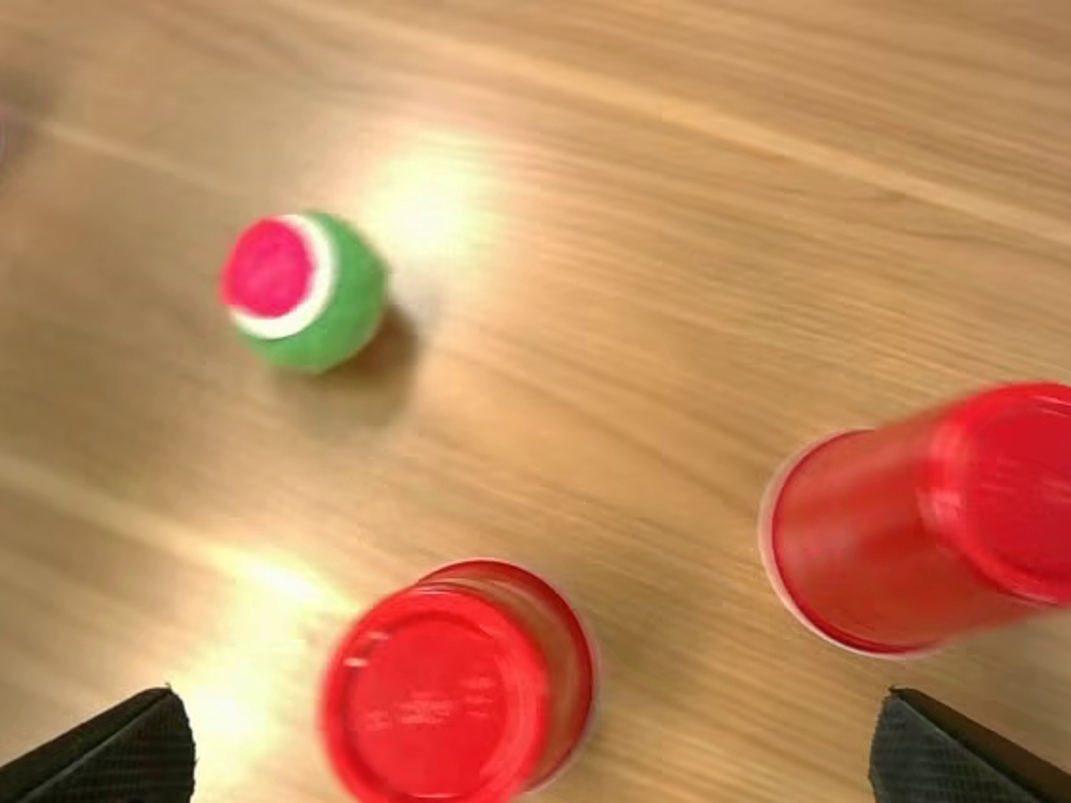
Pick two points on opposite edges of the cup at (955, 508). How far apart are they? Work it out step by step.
Physical span ≈ 6.9 cm
Opposite edges: (927, 411), (990, 627)
Span in pixels = √((990 − 927)² + (627 − 411)²) = 225 px
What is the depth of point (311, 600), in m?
0.316
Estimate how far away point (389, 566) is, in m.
0.317
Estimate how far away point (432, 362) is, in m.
0.336
